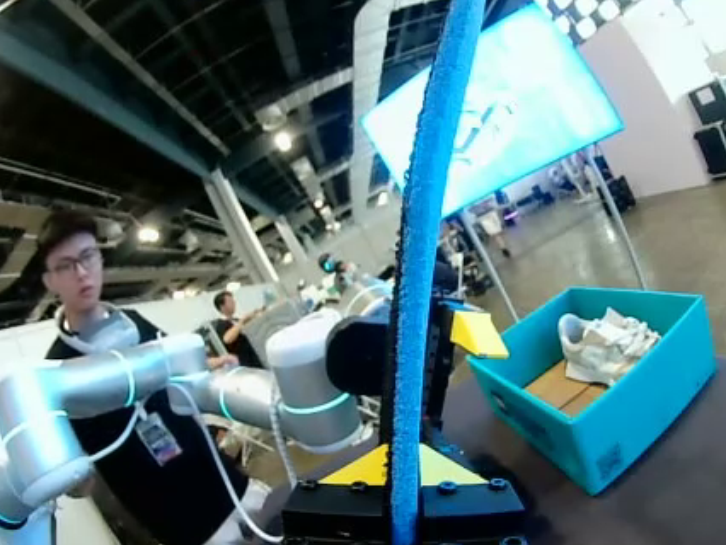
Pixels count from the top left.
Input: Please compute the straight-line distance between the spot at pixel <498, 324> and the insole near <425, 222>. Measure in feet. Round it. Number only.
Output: 12
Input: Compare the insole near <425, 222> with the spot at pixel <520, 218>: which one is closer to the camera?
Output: insole near <425, 222>
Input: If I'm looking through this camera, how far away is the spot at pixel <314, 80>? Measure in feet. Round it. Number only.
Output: 17
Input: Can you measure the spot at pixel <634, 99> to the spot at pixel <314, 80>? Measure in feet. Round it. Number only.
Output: 17
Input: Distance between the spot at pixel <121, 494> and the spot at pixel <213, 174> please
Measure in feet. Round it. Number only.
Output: 19
